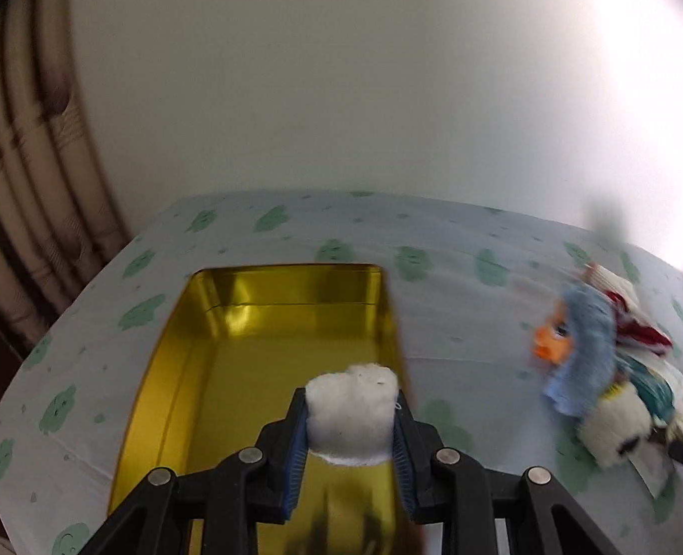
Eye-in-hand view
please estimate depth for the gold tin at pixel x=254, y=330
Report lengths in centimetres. Around 27.6 cm.
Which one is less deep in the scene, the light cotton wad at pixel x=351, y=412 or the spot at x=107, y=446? The light cotton wad at pixel x=351, y=412.
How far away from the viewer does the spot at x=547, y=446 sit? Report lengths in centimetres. Around 17.1 cm.
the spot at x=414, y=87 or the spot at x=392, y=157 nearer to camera The spot at x=414, y=87.
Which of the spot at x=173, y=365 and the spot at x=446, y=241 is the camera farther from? The spot at x=446, y=241.
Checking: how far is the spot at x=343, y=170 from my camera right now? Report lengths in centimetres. Around 47.0 cm.
